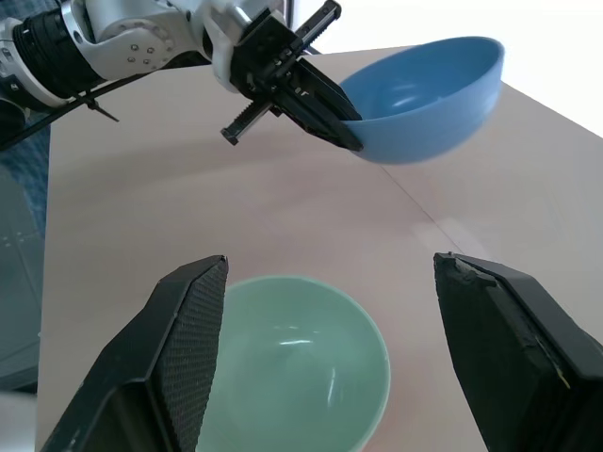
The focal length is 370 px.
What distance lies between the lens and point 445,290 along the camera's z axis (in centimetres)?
9.2

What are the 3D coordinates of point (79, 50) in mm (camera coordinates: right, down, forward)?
(-160, -130, 269)

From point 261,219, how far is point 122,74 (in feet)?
0.600

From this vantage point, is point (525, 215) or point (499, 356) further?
point (525, 215)

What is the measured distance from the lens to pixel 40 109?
0.301 meters

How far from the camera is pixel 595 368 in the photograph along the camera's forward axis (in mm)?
56

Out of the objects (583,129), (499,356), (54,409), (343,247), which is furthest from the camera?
(583,129)

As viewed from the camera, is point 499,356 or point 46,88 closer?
point 499,356

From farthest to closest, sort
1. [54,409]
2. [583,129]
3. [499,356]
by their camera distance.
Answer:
[583,129] → [54,409] → [499,356]

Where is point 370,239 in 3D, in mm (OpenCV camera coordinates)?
(77, 14, 386)

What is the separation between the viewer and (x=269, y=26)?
0.779 feet

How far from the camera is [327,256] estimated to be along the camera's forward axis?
0.365 m

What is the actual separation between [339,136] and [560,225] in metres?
0.324

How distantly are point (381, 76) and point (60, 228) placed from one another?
0.344 meters

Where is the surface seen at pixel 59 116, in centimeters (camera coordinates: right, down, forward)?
(-20.2, -9.4, 31.3)

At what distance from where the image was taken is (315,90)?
0.262 metres

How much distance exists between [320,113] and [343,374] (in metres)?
0.185

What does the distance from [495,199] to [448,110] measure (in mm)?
267

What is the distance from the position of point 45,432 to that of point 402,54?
0.403 metres

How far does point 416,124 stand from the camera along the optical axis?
238 mm

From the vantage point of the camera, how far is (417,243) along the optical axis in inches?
15.30

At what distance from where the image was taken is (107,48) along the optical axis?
0.268m
